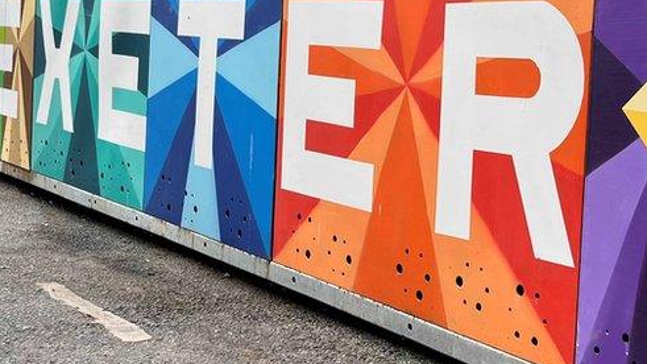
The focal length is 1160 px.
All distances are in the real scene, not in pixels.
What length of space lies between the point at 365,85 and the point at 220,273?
165 centimetres

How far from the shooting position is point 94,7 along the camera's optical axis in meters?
7.40

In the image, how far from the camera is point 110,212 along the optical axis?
7208 mm

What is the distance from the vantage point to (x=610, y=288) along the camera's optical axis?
12.2 feet

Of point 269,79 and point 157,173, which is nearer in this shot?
point 269,79

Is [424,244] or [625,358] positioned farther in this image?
[424,244]

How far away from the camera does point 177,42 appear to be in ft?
21.0

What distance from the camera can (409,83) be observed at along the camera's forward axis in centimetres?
461

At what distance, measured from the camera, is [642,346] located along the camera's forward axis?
3.61 m

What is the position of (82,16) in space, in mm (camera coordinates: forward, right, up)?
(7574, -1579, 1083)

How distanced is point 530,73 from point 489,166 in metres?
0.38

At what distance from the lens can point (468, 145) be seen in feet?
14.1

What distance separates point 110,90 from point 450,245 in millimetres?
3382

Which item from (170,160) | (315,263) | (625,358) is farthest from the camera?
(170,160)

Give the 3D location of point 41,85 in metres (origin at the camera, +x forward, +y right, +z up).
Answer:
(8.15, -1.98, 0.68)

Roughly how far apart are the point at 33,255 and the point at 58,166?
167 cm

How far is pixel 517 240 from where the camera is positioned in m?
4.07

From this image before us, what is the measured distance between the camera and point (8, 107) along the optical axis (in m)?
8.85

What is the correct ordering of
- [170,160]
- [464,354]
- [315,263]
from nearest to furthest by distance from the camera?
[464,354] → [315,263] → [170,160]

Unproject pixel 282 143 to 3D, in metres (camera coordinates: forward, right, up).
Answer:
(5.40, -0.19, 0.18)

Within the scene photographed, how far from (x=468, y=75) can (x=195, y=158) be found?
226cm

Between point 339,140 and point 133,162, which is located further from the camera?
point 133,162

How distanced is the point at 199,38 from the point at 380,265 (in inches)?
77.6
